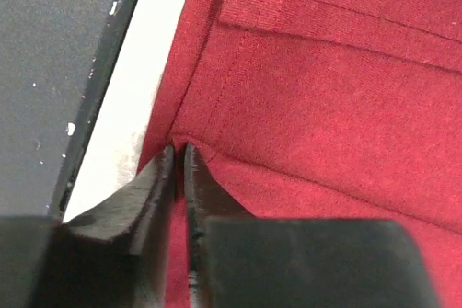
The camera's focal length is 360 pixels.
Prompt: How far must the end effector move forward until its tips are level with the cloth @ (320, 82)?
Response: 1.6 cm

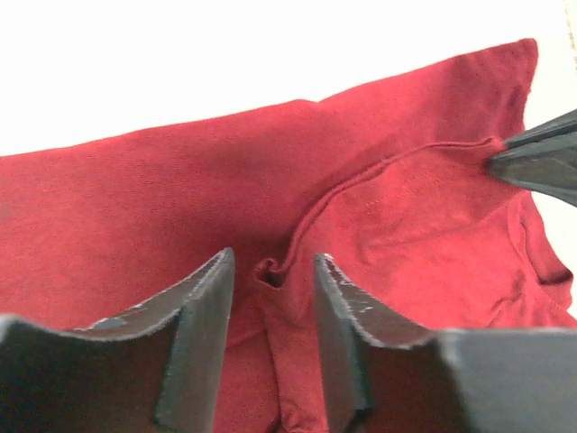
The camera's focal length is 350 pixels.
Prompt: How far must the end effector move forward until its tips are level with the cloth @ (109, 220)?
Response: 1.3 cm

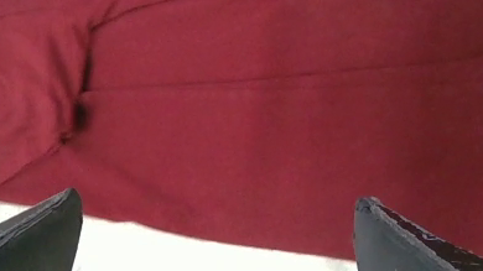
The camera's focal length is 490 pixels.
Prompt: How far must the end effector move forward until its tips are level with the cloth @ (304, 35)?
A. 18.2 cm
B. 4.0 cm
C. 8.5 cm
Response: A. 18.2 cm

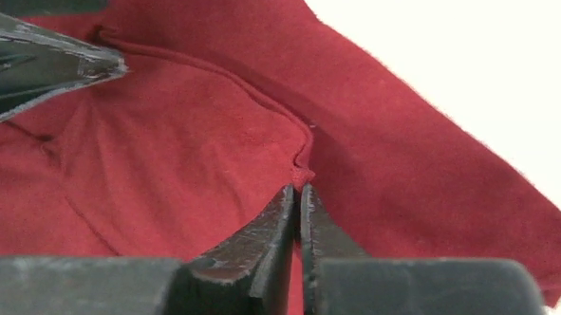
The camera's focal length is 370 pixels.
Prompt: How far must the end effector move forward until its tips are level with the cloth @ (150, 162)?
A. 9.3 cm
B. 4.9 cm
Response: B. 4.9 cm

